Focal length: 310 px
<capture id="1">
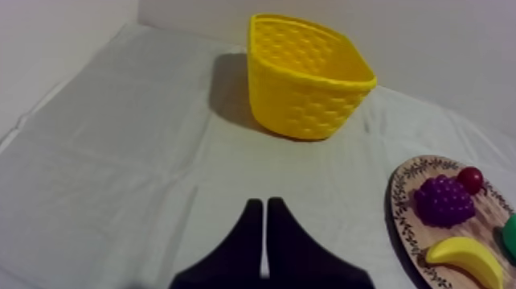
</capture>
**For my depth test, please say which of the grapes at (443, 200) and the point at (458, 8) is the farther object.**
The point at (458, 8) sits farther back.

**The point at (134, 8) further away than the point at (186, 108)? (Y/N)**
Y

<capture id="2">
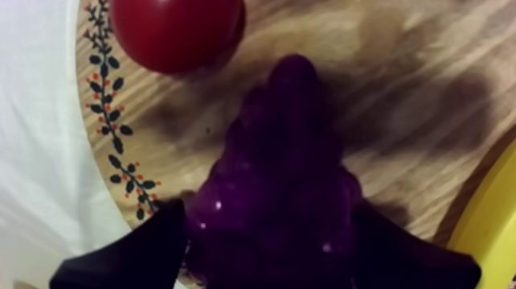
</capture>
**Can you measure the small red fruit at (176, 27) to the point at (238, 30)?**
They're about 4.2 cm apart.

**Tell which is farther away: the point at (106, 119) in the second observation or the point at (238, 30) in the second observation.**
The farther one is the point at (106, 119) in the second observation.

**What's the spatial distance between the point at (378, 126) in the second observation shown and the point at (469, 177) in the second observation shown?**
Straight line: 5.5 cm.

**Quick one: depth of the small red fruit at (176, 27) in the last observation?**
Depth: 9.5 cm.

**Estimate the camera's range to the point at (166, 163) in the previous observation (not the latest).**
Roughly 37.5 cm from the viewpoint.

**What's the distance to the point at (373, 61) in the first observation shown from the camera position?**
Roughly 66.3 cm.

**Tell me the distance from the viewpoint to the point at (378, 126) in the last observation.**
I'd say 12.9 cm.

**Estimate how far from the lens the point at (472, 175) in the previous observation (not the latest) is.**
The depth is 43.4 cm.

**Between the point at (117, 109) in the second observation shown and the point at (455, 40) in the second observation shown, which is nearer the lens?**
Going with the point at (455, 40) in the second observation shown.

